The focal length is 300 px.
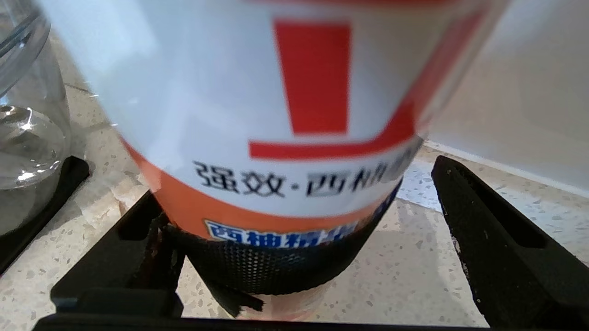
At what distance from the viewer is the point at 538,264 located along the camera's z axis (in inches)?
2.89

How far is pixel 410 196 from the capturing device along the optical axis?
0.215 meters

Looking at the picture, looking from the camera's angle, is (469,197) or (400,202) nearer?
(469,197)

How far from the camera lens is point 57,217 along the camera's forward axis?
0.570 ft

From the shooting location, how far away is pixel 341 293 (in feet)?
0.586

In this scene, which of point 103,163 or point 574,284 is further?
point 103,163

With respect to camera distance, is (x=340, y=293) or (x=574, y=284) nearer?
(x=574, y=284)

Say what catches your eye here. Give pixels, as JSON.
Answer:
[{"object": "yellow cap", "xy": [276, 115]}]

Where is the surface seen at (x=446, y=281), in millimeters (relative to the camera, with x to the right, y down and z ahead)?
(94, 69, 185)

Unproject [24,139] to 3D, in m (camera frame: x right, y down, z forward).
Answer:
(-0.137, -0.015, 0.149)

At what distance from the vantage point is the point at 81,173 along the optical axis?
0.594ft

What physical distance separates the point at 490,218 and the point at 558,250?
1.7cm

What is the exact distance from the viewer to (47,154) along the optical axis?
0.515 ft

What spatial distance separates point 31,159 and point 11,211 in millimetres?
30

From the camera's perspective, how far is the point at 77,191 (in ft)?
0.597

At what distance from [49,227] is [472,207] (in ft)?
0.701

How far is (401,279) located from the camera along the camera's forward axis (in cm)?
18.4

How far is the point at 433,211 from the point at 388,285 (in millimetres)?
65
